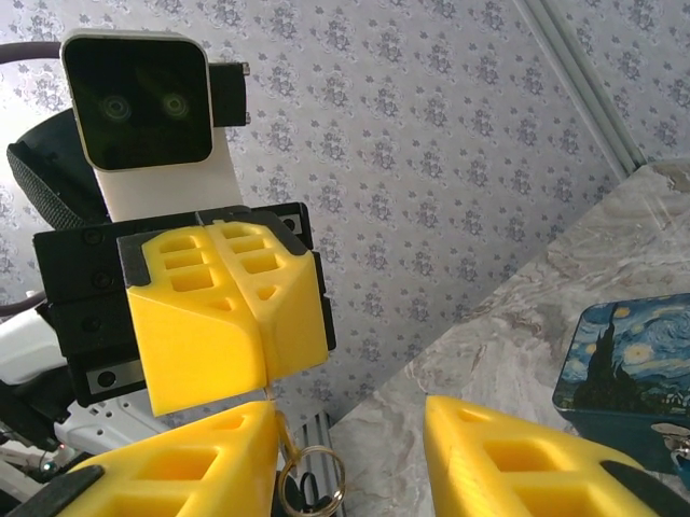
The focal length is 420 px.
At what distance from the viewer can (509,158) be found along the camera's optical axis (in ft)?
2.436

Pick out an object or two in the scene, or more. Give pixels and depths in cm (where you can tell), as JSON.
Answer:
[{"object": "thin brass key", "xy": [283, 431]}, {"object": "blue-and-yellow Starry Night box", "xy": [625, 355], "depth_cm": 35.0}, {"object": "key ring", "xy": [312, 480]}]

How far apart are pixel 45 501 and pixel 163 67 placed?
0.377 feet

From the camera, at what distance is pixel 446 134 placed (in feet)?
2.354

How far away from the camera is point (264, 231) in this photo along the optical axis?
0.128 meters

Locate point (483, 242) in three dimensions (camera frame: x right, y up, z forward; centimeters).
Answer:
(24.7, 2.7, 76.3)

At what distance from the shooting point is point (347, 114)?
687 millimetres

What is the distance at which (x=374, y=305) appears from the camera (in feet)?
2.460

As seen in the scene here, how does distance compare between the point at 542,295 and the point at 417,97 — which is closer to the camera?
the point at 542,295

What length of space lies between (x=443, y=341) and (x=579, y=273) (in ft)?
0.748

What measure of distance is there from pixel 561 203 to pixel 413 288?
1.041 feet

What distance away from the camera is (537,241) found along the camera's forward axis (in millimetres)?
780

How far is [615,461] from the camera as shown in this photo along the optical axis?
6.3cm

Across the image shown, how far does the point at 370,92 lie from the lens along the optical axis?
0.686 meters

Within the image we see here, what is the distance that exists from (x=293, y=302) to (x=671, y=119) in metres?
0.782

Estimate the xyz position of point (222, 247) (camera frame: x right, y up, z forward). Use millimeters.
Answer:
(-35, 3, 119)

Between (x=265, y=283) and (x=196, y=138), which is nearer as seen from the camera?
(x=265, y=283)

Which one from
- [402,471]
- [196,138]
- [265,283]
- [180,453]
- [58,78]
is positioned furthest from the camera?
[58,78]
